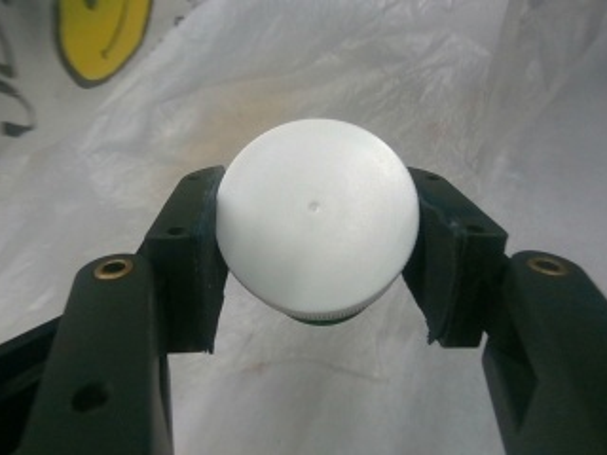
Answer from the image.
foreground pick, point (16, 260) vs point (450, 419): point (450, 419)
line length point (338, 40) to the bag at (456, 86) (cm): 11.2
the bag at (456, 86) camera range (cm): 27.5
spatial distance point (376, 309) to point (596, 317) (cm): 14.5
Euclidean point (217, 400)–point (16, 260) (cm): 21.8
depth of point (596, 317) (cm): 6.4
